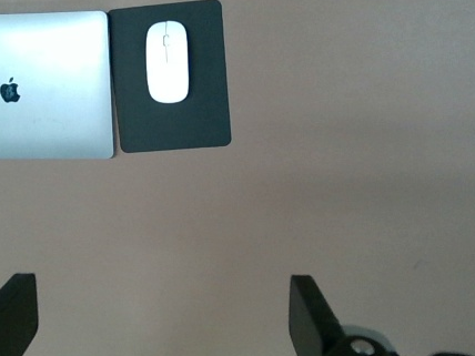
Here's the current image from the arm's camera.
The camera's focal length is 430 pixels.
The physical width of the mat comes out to 16.3 cm.
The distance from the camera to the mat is 62.1 cm.
